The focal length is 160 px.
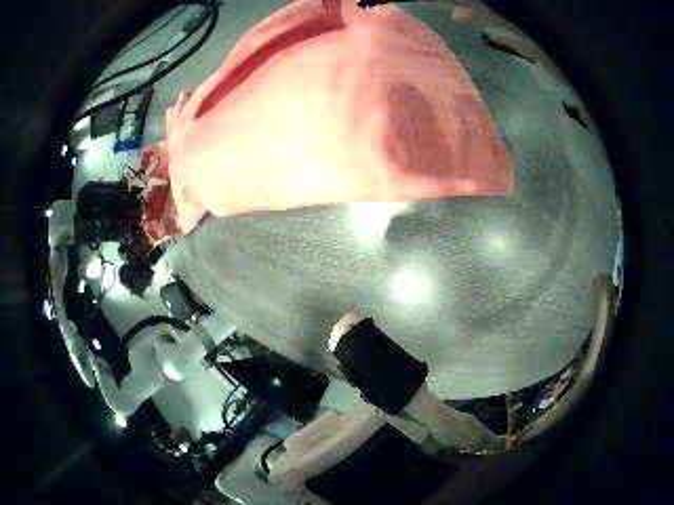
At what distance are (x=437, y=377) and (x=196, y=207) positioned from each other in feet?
1.40

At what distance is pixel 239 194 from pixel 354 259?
134 mm

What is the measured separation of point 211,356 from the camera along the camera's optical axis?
1358 millimetres

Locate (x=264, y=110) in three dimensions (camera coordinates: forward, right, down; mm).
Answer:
(113, -65, -133)

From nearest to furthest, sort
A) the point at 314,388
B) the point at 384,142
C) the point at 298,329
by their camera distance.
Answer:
the point at 384,142, the point at 298,329, the point at 314,388

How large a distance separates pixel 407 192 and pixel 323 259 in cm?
9.6

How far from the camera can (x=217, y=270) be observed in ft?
0.84

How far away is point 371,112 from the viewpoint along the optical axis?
8.4cm

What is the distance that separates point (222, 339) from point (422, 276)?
604 mm

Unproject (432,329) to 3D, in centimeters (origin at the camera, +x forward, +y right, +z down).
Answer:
(13.3, 10.3, 8.2)

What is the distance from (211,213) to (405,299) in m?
0.28

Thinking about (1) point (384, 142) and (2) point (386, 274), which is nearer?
(1) point (384, 142)

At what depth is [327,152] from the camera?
10.7 cm

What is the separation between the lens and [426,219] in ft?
0.35

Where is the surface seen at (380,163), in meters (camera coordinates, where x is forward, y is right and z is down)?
(0.094, 0.032, -0.057)

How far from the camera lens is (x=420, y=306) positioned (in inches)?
5.13

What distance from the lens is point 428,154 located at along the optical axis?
81 mm

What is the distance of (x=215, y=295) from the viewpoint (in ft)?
1.00

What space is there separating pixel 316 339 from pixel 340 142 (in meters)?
0.23

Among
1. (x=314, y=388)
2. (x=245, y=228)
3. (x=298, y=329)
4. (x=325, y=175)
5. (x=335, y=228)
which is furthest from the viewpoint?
(x=314, y=388)

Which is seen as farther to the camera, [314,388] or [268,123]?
[314,388]

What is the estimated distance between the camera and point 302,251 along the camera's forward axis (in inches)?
6.32

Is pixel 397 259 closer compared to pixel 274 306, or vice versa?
pixel 397 259
